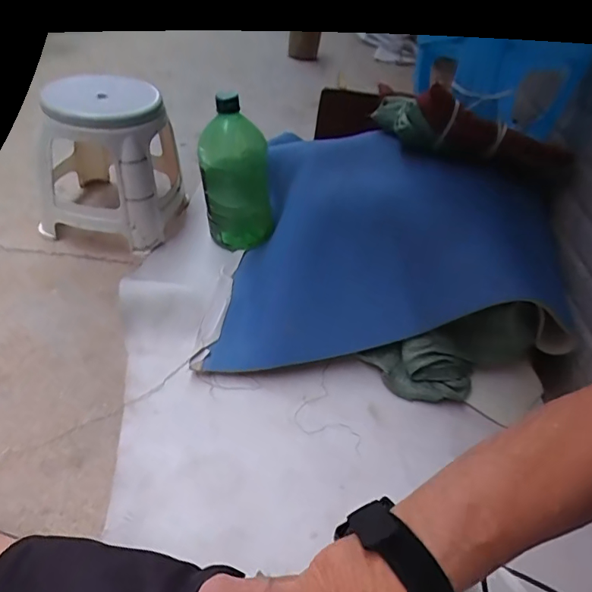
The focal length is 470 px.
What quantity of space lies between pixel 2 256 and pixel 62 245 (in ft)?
0.424

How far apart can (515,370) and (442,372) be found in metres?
0.148

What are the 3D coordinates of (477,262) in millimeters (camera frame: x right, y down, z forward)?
(389, -73, 1006)

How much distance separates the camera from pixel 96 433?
76.1cm

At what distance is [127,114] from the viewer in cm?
108.9

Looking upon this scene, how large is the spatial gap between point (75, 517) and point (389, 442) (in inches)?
19.81

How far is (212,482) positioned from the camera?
69.8 centimetres

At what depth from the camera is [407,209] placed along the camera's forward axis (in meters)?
0.948

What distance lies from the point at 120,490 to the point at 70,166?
980mm

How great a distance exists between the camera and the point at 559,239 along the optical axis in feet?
2.977

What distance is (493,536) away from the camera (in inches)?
9.42

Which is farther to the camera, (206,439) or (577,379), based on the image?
(577,379)

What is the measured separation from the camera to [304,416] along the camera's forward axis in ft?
2.731

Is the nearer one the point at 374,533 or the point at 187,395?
the point at 374,533

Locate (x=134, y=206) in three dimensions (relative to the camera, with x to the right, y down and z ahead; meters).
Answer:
(-0.374, -0.208, 1.086)

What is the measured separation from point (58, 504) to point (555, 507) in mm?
674

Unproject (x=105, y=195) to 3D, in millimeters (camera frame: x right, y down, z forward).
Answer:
(-550, -290, 1350)

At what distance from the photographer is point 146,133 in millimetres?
1006

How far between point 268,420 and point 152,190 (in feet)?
1.968

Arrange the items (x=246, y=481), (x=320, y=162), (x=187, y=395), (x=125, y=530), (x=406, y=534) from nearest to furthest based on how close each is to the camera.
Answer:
(x=406, y=534)
(x=125, y=530)
(x=246, y=481)
(x=187, y=395)
(x=320, y=162)

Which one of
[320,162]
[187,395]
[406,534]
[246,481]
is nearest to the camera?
[406,534]

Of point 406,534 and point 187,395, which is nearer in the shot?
point 406,534

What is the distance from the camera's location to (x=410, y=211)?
0.946m
